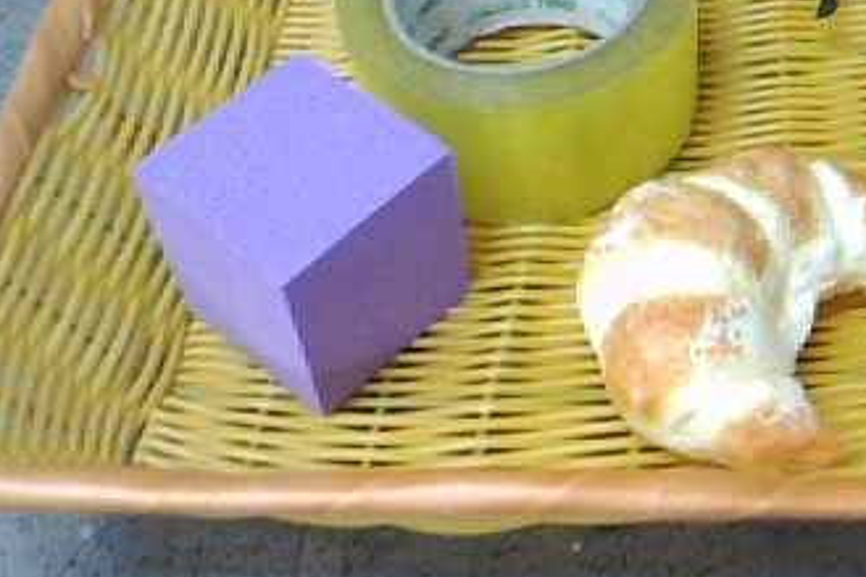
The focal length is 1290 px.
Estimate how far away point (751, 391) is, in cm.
31.3
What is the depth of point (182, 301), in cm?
37.9
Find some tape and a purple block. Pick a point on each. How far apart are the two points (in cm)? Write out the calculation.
Tape: pixel (551, 138), depth ~ 36.9 cm
Purple block: pixel (306, 204), depth ~ 32.3 cm
Offset across the image ~ 6.5 cm
Depth offset = 36.9 - 32.3 = 4.6 cm
Straight-line distance = sqrt(offset across the image**2 + depth offset**2) = sqrt(6.5**2 + 4.6**2) = 8.0 cm
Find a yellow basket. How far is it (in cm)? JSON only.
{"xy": [53, 385], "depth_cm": 33.2}
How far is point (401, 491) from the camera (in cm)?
27.8
